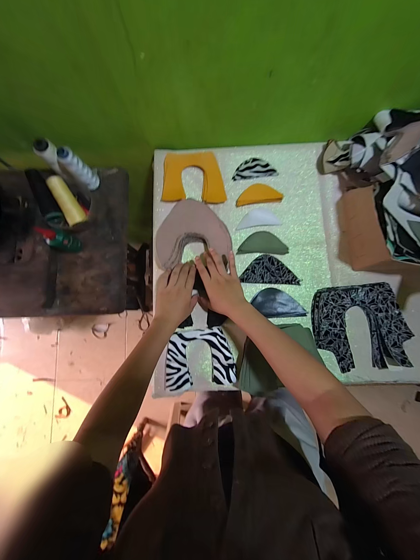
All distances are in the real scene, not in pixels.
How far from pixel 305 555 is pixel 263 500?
0.042 m

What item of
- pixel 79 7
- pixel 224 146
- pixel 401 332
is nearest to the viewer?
pixel 79 7

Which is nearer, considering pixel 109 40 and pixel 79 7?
pixel 79 7

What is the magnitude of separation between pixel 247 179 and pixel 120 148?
34.7 cm

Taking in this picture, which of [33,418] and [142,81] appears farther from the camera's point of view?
[33,418]

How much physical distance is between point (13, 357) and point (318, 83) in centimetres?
173.4

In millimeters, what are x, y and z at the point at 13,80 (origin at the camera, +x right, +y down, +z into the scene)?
(-371, -377, 397)

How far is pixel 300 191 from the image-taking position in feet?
1.740

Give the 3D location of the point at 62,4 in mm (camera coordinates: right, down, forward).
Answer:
(-205, -383, 293)

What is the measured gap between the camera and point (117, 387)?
1.082 ft

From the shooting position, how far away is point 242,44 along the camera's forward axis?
0.348 metres

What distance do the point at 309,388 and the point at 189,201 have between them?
1.470 ft

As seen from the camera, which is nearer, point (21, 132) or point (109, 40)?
point (109, 40)

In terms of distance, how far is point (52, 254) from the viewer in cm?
51.6

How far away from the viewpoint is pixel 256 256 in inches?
20.46

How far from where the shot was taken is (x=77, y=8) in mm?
295

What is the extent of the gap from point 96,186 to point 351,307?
0.695 metres

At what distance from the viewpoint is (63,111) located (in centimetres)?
46.1

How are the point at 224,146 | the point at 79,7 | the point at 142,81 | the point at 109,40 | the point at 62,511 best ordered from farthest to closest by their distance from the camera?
the point at 224,146, the point at 142,81, the point at 109,40, the point at 79,7, the point at 62,511

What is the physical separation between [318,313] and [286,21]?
1.677ft

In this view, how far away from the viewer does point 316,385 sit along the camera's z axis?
30.4 cm

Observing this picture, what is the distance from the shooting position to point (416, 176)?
0.382 m

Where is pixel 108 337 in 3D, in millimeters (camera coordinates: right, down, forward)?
(-580, 330, 1205)
